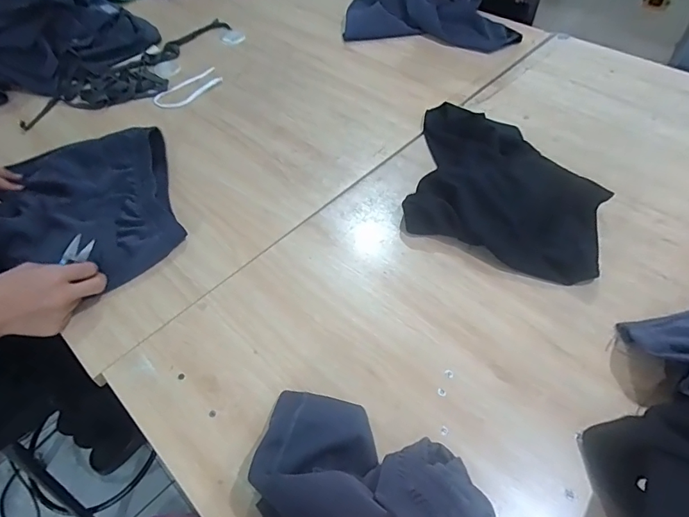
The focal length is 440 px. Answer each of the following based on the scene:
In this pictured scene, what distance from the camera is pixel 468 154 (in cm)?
76.5

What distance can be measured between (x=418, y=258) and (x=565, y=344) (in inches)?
8.53

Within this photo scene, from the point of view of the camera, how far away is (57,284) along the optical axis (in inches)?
20.95

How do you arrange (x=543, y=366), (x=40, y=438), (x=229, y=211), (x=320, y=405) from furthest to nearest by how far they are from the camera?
(x=40, y=438) > (x=229, y=211) > (x=543, y=366) > (x=320, y=405)

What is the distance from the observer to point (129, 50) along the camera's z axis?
100.7cm

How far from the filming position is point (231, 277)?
2.073 ft

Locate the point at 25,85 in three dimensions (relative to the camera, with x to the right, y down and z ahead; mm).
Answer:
(-701, -380, 905)

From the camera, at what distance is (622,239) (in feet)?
2.226

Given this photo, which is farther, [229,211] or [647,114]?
[647,114]

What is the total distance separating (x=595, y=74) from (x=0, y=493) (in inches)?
68.66

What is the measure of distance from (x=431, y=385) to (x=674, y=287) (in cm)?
36.4

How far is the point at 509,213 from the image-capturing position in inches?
25.85

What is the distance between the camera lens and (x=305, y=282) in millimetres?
628

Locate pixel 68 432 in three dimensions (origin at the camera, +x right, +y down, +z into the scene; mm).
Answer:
(-674, 424, 1015)

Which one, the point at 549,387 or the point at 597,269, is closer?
the point at 549,387

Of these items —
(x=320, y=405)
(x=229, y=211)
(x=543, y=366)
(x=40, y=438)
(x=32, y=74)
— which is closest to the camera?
(x=320, y=405)

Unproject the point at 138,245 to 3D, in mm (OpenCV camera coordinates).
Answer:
(-308, -19, 628)

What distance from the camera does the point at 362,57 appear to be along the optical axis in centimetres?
102.0

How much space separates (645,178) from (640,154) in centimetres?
6.0

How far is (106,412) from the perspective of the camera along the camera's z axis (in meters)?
1.070

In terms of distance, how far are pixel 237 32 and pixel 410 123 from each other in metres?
0.551

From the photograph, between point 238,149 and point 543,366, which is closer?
point 543,366

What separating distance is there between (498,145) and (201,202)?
19.67 inches
